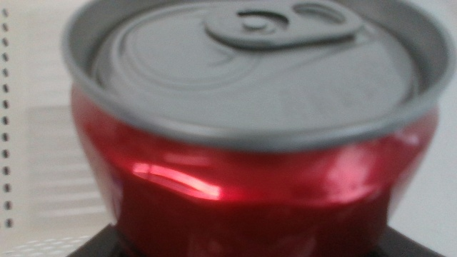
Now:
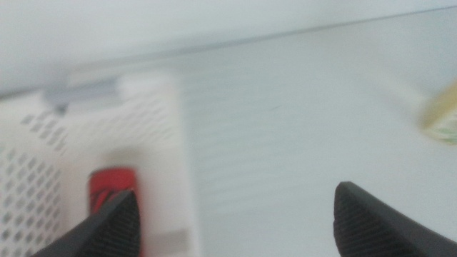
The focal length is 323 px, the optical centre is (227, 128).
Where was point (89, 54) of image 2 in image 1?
out of view
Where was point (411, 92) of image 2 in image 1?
out of view
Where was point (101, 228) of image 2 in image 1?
on the gripper
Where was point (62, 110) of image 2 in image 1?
out of view
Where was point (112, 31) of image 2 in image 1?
out of view
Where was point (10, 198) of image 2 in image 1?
out of view
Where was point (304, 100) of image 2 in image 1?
out of view
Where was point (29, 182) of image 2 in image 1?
out of view
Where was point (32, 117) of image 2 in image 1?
out of view
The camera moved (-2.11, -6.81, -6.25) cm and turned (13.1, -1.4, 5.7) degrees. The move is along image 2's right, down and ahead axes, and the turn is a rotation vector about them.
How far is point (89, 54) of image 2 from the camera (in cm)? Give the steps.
Match in image 1: out of view, so can't triangulate
Depth by eye: about 47.3 cm
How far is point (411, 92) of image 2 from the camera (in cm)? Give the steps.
Match in image 1: out of view, so can't triangulate
Depth by eye: about 44.2 cm
